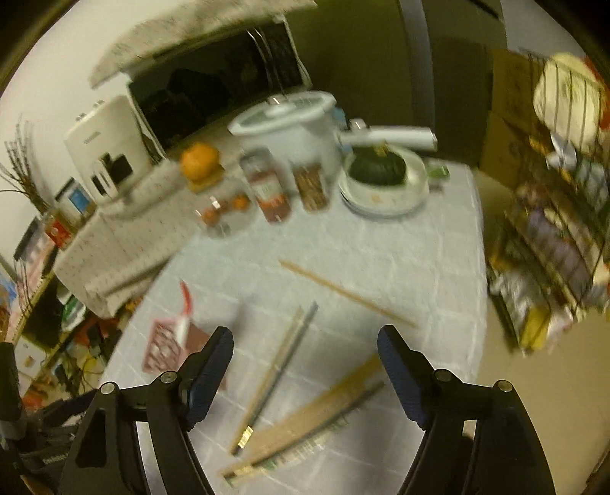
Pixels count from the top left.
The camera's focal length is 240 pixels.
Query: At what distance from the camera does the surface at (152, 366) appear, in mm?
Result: That's 234 mm.
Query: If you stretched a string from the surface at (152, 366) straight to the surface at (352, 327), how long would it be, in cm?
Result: Roughly 27.2 cm in a straight line.
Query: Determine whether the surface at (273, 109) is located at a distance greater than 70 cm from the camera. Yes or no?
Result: no
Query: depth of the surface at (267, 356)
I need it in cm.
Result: Somewhere near 30.7 cm.
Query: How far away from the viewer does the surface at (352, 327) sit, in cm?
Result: Its depth is about 30.4 cm.
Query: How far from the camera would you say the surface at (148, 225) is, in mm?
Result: I'd say 593 mm.
